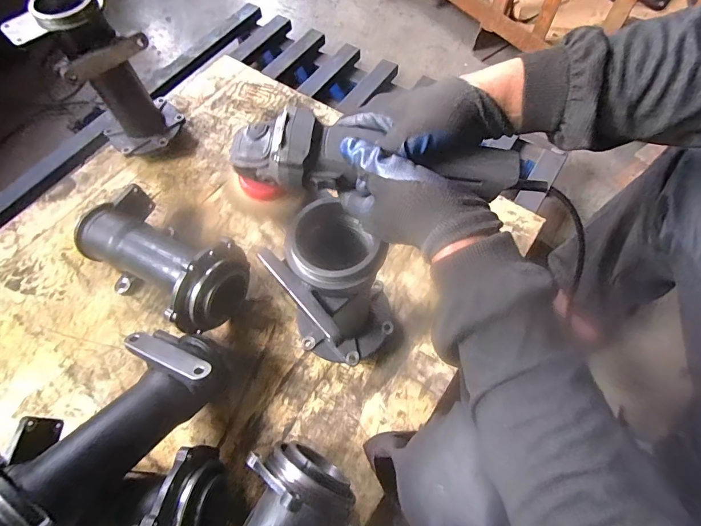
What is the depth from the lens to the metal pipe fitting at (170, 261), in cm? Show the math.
Edge pixels: (84, 214), (239, 307)
Physical size across the line of sight ≈ 31.4 cm
Size in pixels = √((239 − 84)² + (307 − 214)²) = 181 px
Focal length ≈ 380 px
Distance = focal length × physical size / size in pixels = 380 × 31.4 / 181 = 65.9 cm
